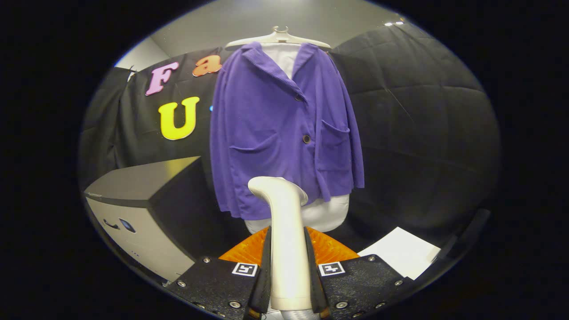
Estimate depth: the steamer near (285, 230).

Roughly 11.4 cm.

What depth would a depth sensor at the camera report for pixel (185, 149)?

82.7 cm from the camera.

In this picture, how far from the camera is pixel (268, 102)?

That's 36.2 cm.

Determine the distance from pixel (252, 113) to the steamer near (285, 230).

Somewhere around 34.8 cm.

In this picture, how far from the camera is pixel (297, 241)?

Looks like 10.4 cm.

